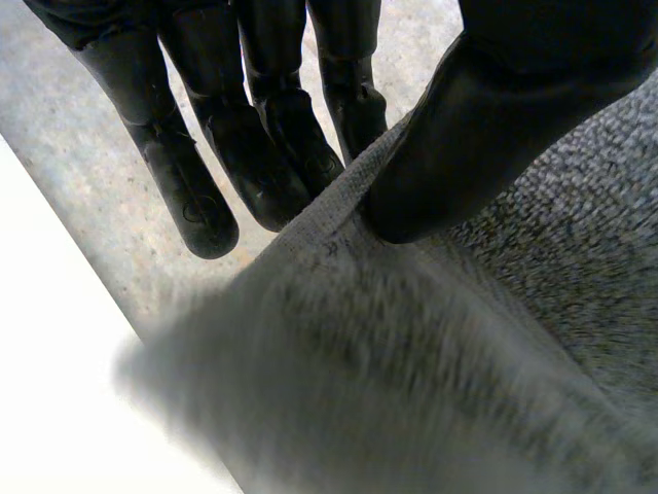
(1) What distance separates point column 70, row 183 from the camera?
Options: 40 cm | 226 cm | 127 cm | 71 cm
Solution: 71 cm
(2) Find the distance between point column 74, row 149 and the camera.
Options: 130 cm | 72 cm | 237 cm
Solution: 72 cm
(3) Work out how far point column 89, row 174 is from the camera's viewpoint.
Options: 71 cm | 295 cm | 145 cm
Solution: 71 cm
